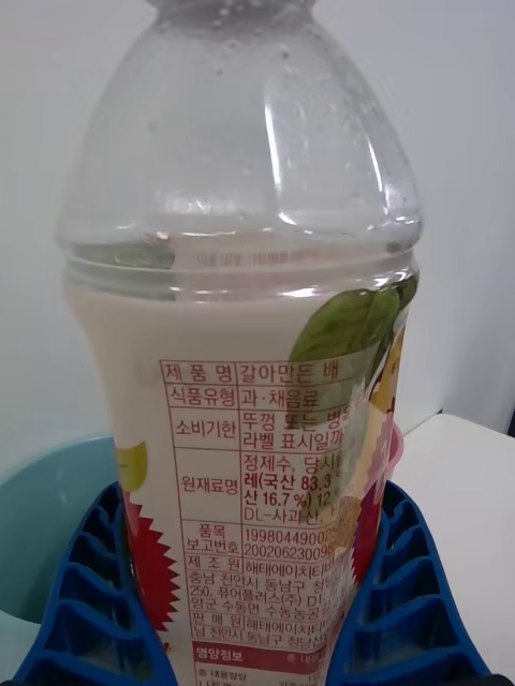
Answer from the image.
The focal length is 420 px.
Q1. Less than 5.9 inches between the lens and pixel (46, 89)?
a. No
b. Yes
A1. a

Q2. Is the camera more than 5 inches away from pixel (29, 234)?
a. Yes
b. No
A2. a

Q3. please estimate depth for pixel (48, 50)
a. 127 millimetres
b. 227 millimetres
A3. b

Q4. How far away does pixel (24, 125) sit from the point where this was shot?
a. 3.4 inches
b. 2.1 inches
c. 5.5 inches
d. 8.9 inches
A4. d

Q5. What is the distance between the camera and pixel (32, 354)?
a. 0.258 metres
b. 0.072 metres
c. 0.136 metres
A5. a

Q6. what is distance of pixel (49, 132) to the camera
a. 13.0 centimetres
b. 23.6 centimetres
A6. b

